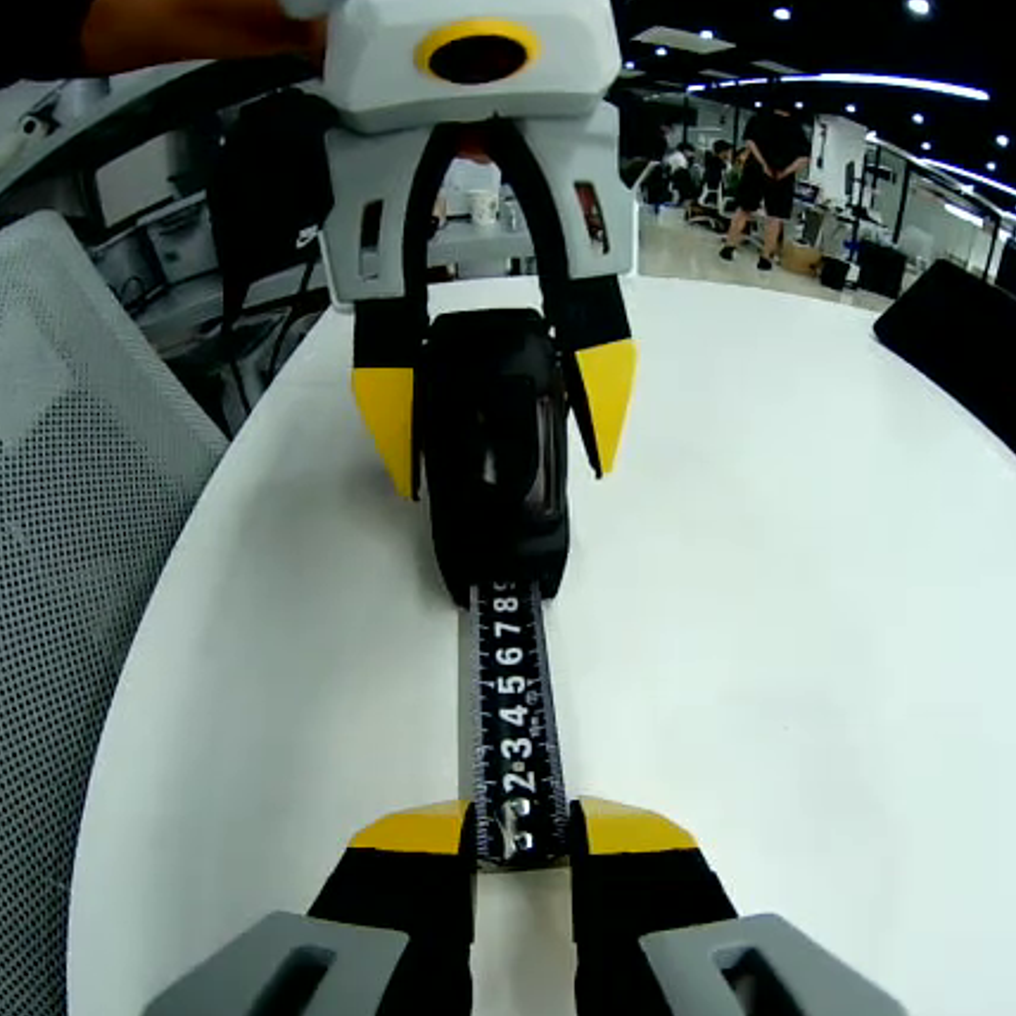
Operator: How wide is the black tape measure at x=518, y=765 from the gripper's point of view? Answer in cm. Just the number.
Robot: 2.1
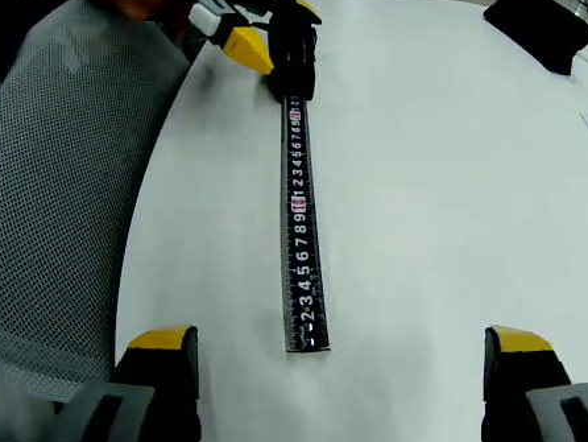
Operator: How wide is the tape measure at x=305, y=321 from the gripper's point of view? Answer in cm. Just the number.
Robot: 2.2
